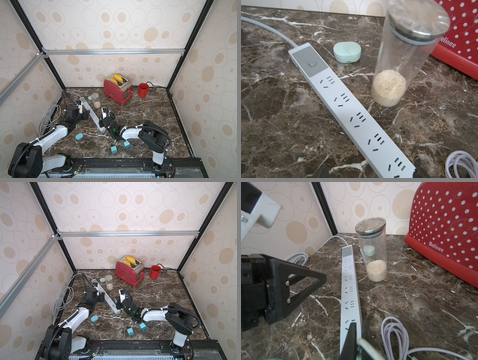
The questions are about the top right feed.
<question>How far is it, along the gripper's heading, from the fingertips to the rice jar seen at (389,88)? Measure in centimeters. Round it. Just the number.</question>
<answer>13</answer>
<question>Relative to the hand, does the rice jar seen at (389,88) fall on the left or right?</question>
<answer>right</answer>
